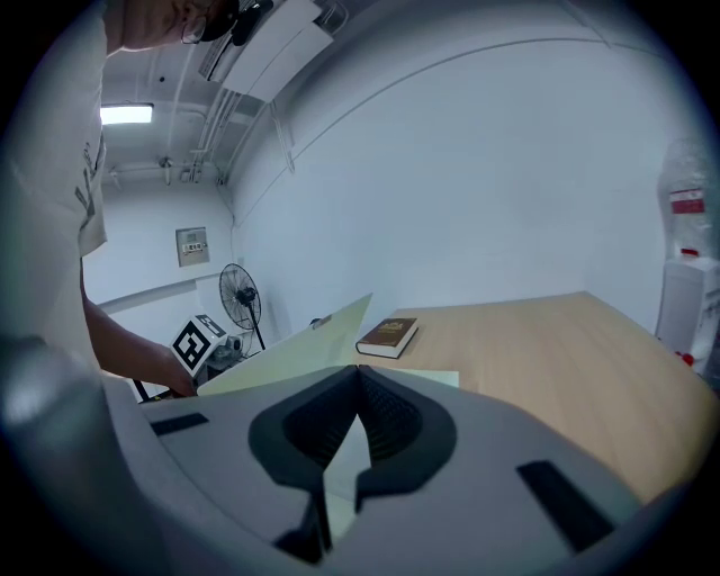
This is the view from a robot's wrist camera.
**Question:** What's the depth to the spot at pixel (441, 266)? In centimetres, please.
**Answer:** 83.5 centimetres

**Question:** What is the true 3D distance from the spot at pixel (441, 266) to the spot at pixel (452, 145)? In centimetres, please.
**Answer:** 62.6 centimetres

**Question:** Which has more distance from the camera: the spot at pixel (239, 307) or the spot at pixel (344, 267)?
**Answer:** the spot at pixel (239, 307)

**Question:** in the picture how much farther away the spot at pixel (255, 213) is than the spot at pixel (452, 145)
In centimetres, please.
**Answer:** 116.5 centimetres

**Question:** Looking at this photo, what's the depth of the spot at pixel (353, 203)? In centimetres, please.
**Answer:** 104.6 centimetres

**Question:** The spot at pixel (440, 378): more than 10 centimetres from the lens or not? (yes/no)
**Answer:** yes

